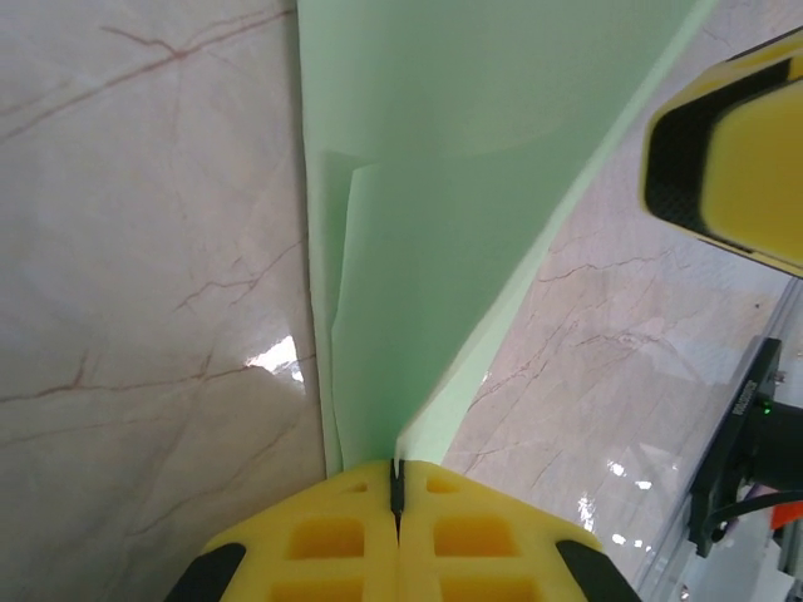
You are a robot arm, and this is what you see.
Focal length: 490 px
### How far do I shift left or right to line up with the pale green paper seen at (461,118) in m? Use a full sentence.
The lateral offset of the pale green paper from the gripper fingertips is 0.012 m right.

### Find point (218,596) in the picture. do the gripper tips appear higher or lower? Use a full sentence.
The gripper tips are higher in the picture.

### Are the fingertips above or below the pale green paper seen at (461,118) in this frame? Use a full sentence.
The fingertips appear below the pale green paper seen at (461,118) in the frame.

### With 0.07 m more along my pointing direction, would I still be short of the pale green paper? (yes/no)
No

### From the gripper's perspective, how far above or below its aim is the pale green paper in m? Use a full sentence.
To bring the jaws onto the pale green paper vertically in the wrist view, the gripper should travel 0.063 m up.

